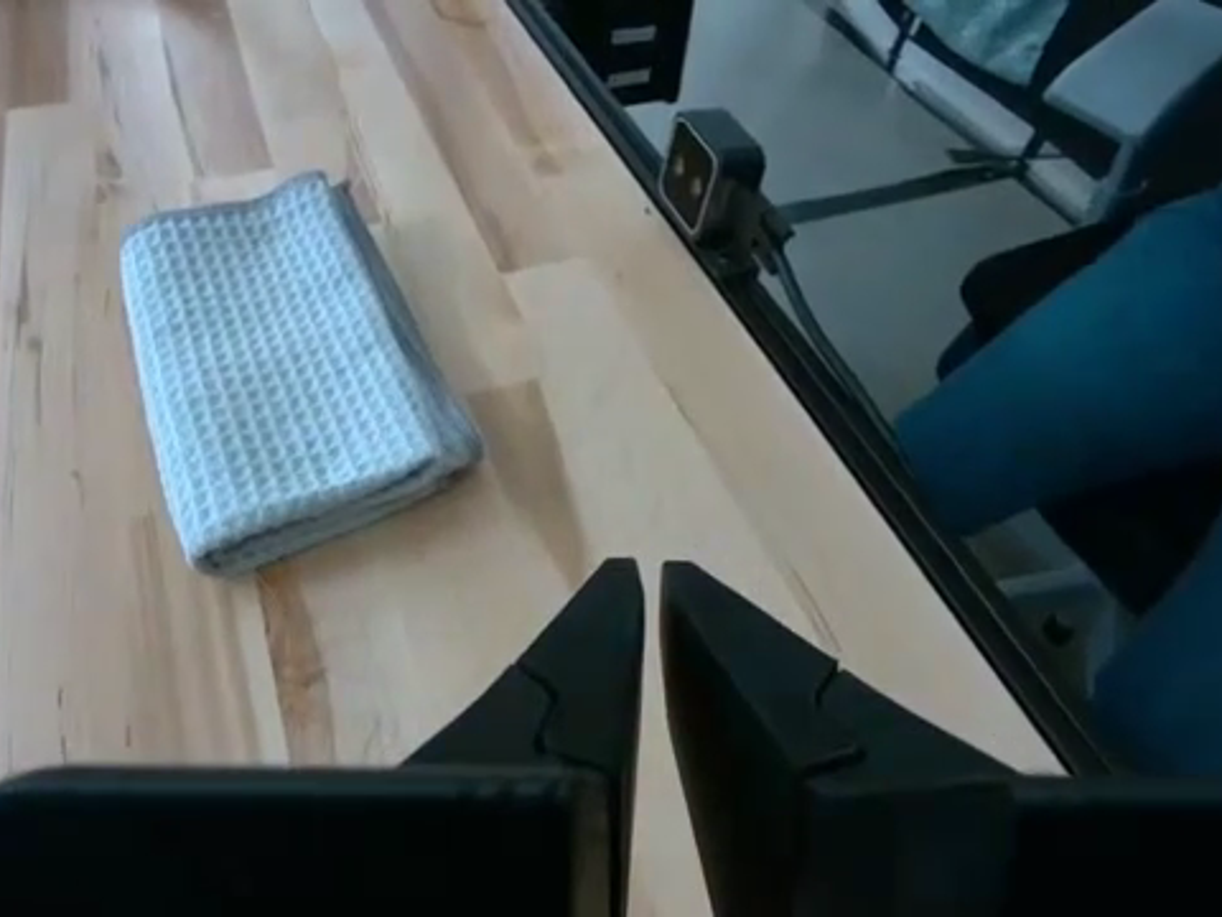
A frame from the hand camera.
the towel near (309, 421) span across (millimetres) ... 109
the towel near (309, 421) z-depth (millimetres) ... 305
